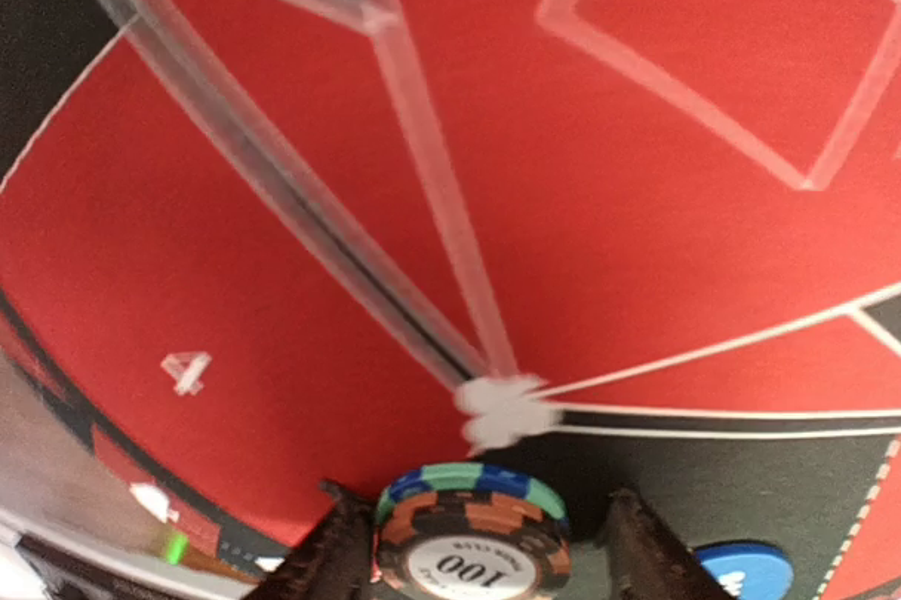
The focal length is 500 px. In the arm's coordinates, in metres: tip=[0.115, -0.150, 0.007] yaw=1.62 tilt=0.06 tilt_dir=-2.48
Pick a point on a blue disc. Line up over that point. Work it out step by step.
Blue disc: at (752, 569)
Going straight down, the gripper lands at: (492, 519)
Offset right in the picture ~ 0.063 m
Offset up in the picture ~ -0.022 m
Picture right, in the arm's axes = (cos(yaw), sin(yaw)) = (cos(1.62), sin(1.62)) = (-0.049, 0.999)
Picture up, in the arm's axes = (-sin(yaw), cos(yaw)) = (-0.999, -0.049)
Move = offset right * picture right + offset up * picture up = 0.063 * (-0.049, 0.999) + (-0.022) * (-0.999, -0.049) = (0.019, 0.064) m
Goal = tip + move = (0.115, -0.150) + (0.019, 0.064) = (0.134, -0.086) m
Length of the move = sqrt(0.019**2 + 0.064**2) = 0.067 m
Lined up before moving (within 0.02 m)? 0.067 >= 0.02, so no
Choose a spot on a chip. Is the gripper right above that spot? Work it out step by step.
Chip: at (460, 547)
Going straight down, the gripper lands at: (492, 519)
Offset right in the picture ~ -0.006 m
Offset up in the picture ~ 0.002 m
Picture right, in the arm's axes = (cos(yaw), sin(yaw)) = (cos(1.62), sin(1.62)) = (-0.049, 0.999)
Picture up, in the arm's axes = (-sin(yaw), cos(yaw)) = (-0.999, -0.049)
Move = offset right * picture right + offset up * picture up = -0.006 * (-0.049, 0.999) + 0.002 * (-0.999, -0.049) = (-0.002, -0.006) m
Goal = tip + move = (0.115, -0.150) + (-0.002, -0.006) = (0.113, -0.156) m
Length of the move = sqrt((-0.002)**2 + (-0.006)**2) = 0.006 m
Lined up (within 0.02 m)? 0.006 < 0.02, so yes
